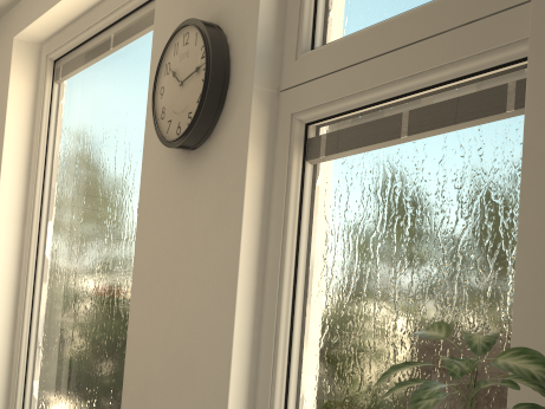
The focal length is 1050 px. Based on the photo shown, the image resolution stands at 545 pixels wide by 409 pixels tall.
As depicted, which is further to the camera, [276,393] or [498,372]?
[276,393]

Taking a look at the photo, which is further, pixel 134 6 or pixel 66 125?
pixel 66 125

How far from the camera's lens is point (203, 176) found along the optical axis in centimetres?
295

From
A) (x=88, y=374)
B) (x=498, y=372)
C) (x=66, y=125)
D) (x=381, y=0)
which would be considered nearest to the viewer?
(x=498, y=372)

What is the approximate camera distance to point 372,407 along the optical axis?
2.34 m

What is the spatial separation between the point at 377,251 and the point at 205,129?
0.74 m

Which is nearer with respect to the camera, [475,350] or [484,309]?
[475,350]

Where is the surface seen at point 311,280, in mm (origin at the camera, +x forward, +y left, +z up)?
(2624, -97, -191)

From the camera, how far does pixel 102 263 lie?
156 inches

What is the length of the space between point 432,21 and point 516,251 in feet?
1.86

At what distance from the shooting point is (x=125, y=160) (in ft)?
12.8

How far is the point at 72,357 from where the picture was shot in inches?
161

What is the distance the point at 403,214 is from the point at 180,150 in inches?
37.7

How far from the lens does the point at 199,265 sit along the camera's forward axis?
9.50ft

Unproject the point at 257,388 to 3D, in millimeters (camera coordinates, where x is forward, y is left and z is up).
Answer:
(2698, 39, -477)

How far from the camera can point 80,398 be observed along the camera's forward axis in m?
3.96

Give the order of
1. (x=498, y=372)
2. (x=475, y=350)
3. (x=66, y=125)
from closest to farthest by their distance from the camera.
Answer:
(x=475, y=350), (x=498, y=372), (x=66, y=125)

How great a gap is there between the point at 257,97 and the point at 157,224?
0.59 metres

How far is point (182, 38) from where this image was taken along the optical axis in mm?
3035

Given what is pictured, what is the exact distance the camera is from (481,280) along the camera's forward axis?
2.11 m

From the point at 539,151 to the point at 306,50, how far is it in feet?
3.39

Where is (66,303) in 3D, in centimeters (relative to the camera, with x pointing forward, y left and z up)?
(423, 84, -40)

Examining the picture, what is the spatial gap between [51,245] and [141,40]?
106 centimetres
